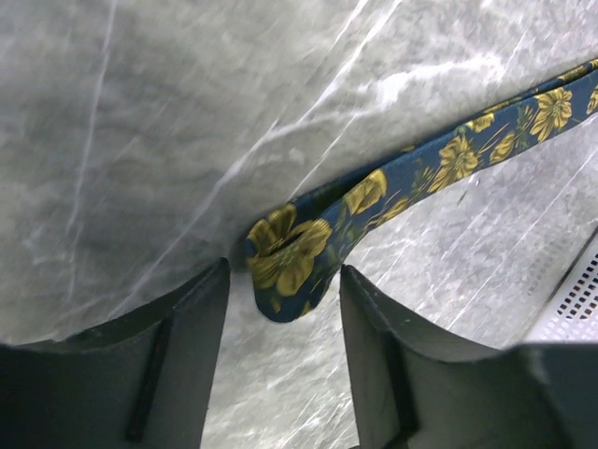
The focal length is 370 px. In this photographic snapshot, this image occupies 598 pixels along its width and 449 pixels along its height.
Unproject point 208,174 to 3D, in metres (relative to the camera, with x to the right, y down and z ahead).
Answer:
(-0.032, -0.019, 0.130)

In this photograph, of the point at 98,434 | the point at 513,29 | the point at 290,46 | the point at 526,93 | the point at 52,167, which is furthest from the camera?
the point at 526,93

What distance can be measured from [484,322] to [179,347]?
39.8cm

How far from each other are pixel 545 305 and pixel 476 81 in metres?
0.475

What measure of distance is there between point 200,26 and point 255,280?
9.1 cm

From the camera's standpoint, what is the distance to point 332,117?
150 mm

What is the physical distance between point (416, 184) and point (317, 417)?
18.7cm

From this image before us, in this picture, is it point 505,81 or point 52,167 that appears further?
point 505,81

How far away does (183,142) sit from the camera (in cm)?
11.9

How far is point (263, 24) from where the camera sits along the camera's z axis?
0.117 m

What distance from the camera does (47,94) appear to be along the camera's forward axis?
0.093 m

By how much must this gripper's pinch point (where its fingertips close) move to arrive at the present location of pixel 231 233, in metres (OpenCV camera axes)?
(-0.021, -0.015, -0.003)

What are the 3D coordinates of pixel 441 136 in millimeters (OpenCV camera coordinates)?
(76, -48, 193)

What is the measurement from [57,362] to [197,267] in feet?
0.328

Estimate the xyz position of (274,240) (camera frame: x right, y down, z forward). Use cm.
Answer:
(-1.0, 0.6, 15.3)

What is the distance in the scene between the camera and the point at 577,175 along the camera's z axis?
1.192 feet

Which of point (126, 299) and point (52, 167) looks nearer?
point (52, 167)

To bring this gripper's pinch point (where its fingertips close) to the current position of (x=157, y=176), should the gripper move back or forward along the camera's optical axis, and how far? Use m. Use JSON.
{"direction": "back", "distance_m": 0.030}

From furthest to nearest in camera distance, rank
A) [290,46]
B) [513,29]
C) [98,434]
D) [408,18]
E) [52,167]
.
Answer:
[513,29] > [408,18] > [290,46] > [52,167] > [98,434]

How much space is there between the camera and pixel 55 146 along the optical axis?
3.91 inches

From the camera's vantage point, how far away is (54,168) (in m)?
0.101

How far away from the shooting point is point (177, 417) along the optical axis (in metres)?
0.089

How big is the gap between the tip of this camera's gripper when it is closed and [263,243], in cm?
1.4

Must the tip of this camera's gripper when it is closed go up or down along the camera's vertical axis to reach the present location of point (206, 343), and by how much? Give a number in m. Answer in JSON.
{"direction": "down", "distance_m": 0.019}

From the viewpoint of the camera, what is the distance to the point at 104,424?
2.41 inches

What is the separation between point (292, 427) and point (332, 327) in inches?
3.44
